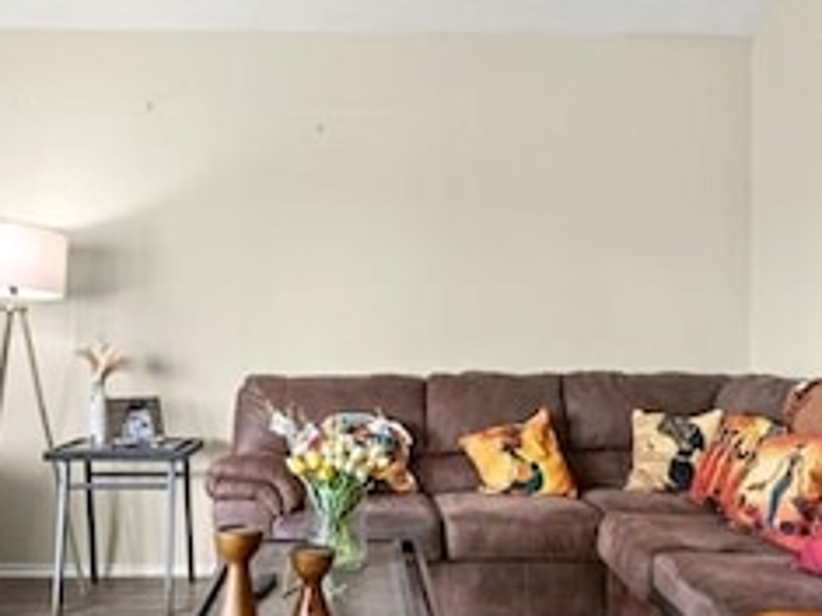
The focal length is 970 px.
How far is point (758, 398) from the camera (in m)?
3.867
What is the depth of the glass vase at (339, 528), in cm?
235.2
